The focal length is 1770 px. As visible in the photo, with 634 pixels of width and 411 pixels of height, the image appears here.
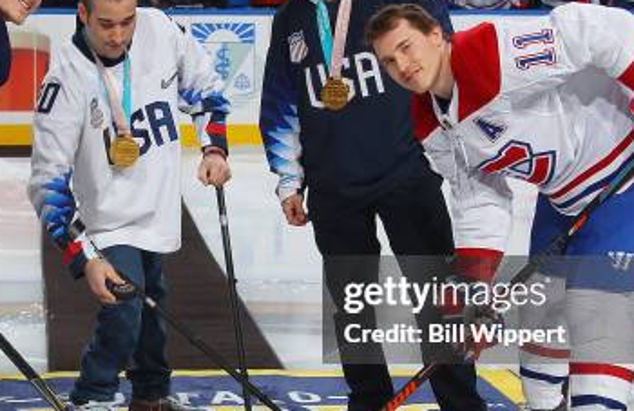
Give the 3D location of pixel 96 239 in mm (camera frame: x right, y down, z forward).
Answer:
(-646, 101, 5185)

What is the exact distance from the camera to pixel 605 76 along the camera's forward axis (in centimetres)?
465

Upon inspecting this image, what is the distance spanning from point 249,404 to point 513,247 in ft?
11.0

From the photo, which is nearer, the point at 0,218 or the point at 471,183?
the point at 471,183

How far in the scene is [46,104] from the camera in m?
5.09

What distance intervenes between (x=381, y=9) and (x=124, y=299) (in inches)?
43.6

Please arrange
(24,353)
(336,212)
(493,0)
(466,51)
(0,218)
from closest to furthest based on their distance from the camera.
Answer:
(466,51), (336,212), (24,353), (0,218), (493,0)

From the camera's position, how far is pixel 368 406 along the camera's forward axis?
526cm

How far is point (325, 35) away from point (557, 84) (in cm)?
94

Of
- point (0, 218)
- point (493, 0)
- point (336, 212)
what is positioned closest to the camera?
point (336, 212)

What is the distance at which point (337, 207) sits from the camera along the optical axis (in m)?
5.26

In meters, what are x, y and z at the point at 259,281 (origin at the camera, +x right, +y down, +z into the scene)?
(-0.24, 0.32, 7.56)

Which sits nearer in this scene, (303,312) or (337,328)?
(337,328)

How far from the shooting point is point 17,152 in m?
11.6

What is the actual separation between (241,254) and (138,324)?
301 cm

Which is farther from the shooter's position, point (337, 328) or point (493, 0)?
point (493, 0)

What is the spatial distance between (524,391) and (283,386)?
0.93 meters

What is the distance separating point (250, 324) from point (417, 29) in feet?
8.21

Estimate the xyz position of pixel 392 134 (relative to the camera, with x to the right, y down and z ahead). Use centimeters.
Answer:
(22, -21, 519)

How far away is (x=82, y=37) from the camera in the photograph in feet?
16.8

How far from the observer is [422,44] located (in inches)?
174

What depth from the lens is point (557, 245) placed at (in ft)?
15.6

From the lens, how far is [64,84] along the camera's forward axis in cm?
508
